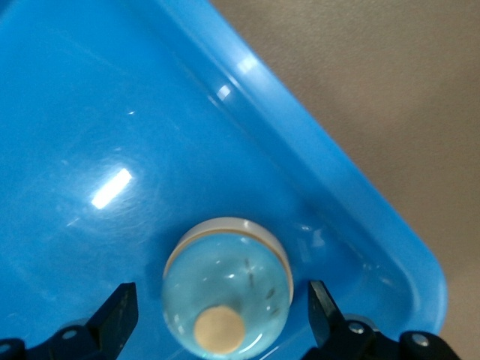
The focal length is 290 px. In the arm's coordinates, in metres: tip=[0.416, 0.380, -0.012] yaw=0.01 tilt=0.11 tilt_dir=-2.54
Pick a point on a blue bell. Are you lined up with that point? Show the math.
Blue bell: at (226, 296)
Going straight down, the gripper lands at: (222, 286)
Gap right in the image: about 0.009 m
Gap up in the image: about 0.022 m (measured in the arm's xy plane; from this camera angle, the point appears below the landing spot)
Image right, in the arm's axes = (cos(yaw), sin(yaw)) = (cos(0.01), sin(0.01)) = (1.000, 0.010)
Image up, in the arm's axes = (-sin(yaw), cos(yaw)) = (-0.010, 1.000)
Move = gap right * image right + gap up * image up = 0.009 * (1.000, 0.010) + 0.022 * (-0.010, 1.000) = (0.009, 0.022) m
New position = tip + move = (0.416, 0.380) + (0.009, 0.022) = (0.425, 0.402) m
Distance to move = sqrt(0.009^2 + 0.022^2) = 0.024 m
Lined up (within 0.02 m)? 0.024 >= 0.02, so no
